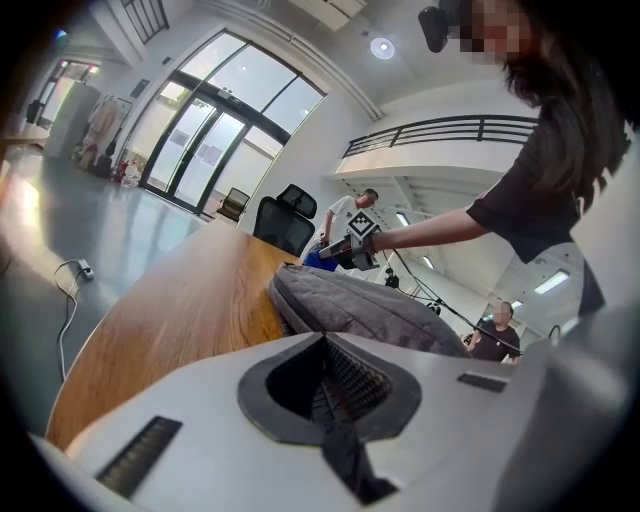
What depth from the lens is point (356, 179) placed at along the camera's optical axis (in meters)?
3.364

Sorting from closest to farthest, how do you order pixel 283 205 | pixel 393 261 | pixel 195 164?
pixel 283 205 → pixel 195 164 → pixel 393 261

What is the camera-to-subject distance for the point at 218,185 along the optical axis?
9.381ft

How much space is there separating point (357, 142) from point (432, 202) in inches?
97.40

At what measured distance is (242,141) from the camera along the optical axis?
8.990 ft

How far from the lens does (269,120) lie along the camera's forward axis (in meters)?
2.739

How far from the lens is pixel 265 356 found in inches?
3.00

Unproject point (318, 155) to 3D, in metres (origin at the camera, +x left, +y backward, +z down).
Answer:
(0.099, -3.343, -2.538)

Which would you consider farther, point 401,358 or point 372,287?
point 372,287

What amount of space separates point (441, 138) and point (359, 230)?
8.746 ft

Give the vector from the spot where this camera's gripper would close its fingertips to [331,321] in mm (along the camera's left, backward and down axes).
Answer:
(-2, -55, 20)

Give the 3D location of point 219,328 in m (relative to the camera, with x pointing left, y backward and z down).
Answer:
(0.133, -0.163, 0.092)

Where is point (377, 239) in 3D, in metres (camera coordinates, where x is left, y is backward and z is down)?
(-0.147, -0.388, -0.048)

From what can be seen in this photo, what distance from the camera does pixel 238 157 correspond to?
2838mm

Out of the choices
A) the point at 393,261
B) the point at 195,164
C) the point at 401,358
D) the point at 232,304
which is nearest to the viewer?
the point at 401,358

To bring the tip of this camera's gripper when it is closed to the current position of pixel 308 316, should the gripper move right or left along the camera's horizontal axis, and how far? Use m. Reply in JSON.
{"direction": "left", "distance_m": 0.026}

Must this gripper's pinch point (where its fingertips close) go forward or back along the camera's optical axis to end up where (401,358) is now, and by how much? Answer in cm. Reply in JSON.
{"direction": "back", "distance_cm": 3.8}

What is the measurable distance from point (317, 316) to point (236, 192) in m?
3.683

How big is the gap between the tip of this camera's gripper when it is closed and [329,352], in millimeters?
19

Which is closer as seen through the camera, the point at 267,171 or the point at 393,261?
the point at 267,171

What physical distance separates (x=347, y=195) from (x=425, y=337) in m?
4.373

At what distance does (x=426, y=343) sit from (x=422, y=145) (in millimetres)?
2589

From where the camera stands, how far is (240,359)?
0.236ft

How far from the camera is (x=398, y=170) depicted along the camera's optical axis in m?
1.892

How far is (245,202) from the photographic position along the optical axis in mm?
3069

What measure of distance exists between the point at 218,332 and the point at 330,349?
5.96 inches

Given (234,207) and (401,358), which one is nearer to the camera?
(401,358)
